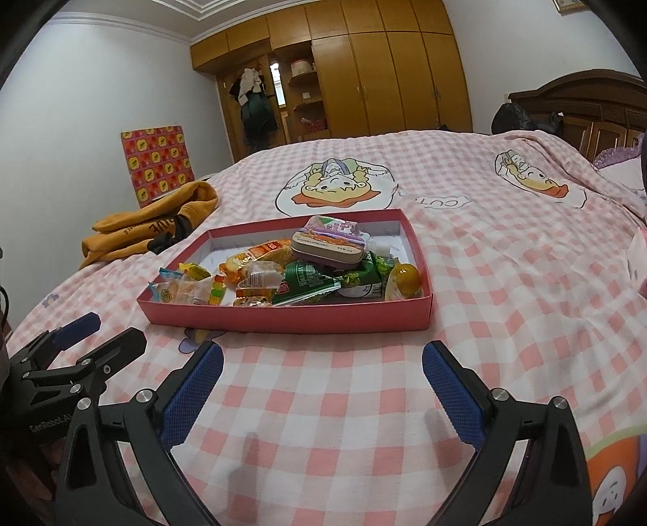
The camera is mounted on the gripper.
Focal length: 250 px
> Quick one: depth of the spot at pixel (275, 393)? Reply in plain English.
The spot at pixel (275, 393) sits about 0.147m away.
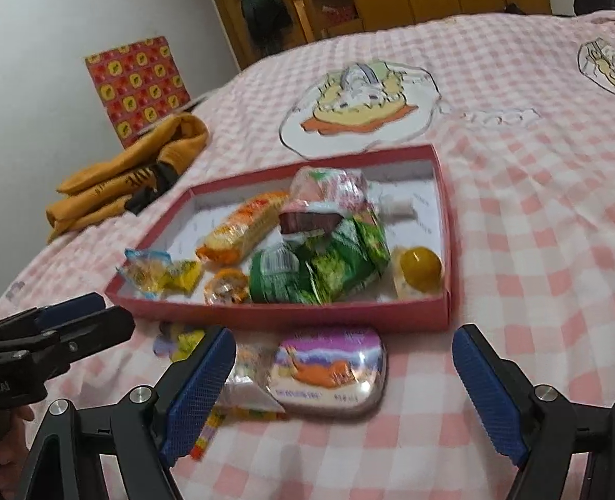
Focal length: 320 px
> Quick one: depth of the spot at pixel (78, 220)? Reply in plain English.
The spot at pixel (78, 220) sits about 0.560m away.
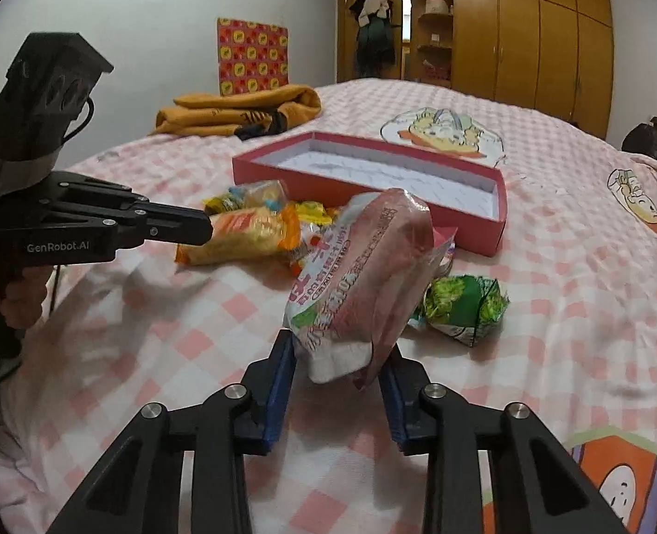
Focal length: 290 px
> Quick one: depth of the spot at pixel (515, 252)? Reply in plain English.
The spot at pixel (515, 252) sits about 0.201m away.
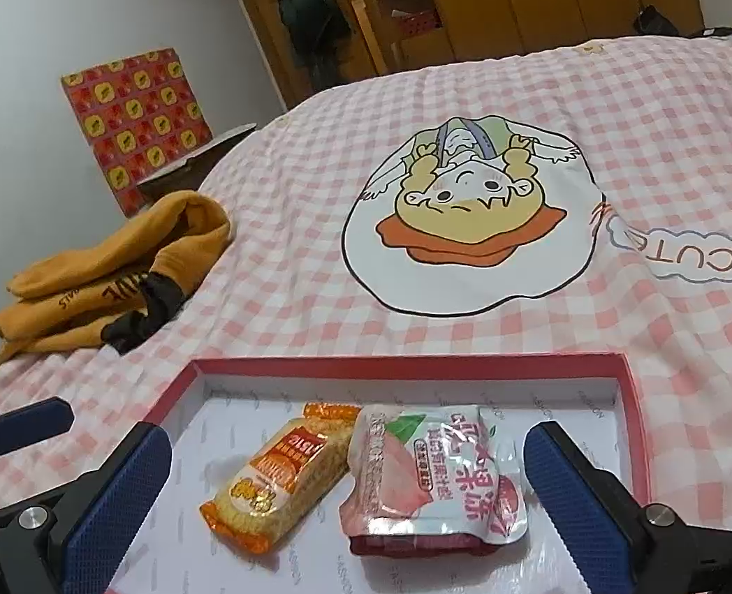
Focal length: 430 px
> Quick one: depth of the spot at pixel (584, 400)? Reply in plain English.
The spot at pixel (584, 400) sits about 0.199m away.
